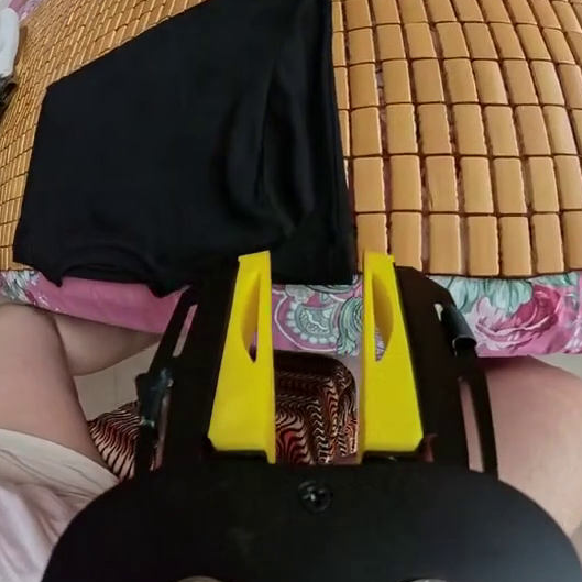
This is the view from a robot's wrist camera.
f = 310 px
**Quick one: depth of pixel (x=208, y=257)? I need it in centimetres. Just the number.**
25.7

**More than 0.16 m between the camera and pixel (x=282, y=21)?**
yes

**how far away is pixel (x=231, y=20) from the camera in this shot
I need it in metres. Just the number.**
0.236

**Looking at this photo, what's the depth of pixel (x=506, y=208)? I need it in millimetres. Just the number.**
176

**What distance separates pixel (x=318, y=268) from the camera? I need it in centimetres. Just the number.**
21.7

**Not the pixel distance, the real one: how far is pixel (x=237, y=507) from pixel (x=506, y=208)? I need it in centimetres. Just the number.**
22.6

